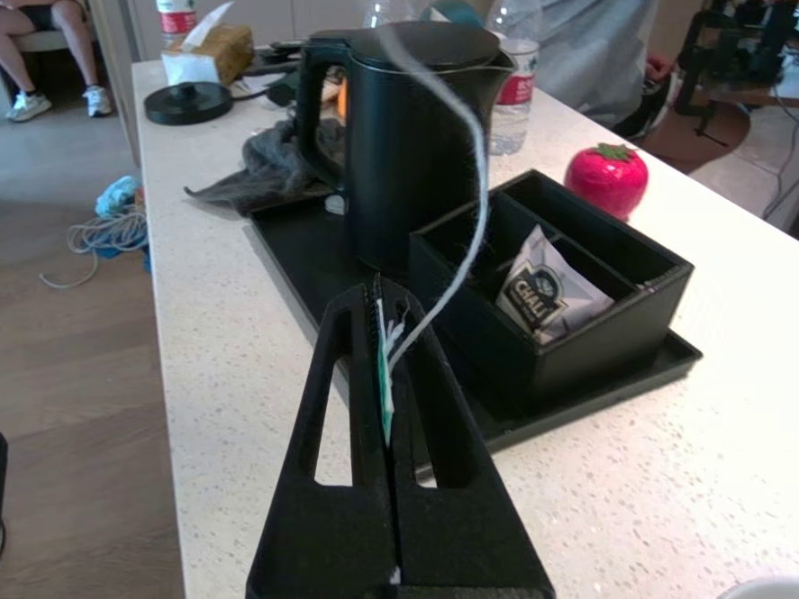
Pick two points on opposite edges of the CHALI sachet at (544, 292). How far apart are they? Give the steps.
Actual size: about 4.7 cm
Opposite edges: (520, 317), (571, 267)
Size in the image = sqrt((571 - 520)^2 + (317 - 267)^2) = 71 px
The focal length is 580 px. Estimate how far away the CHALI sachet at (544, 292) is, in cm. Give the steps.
Distance = focal length * actual size / size in the image = 580 * 4.7 / 71 = 38.4 cm
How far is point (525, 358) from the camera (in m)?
0.37
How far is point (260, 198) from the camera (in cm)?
63.5
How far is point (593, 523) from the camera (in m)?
0.34
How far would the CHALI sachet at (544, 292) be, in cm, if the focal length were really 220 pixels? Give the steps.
Distance = focal length * actual size / size in the image = 220 * 4.7 / 71 = 14.6 cm
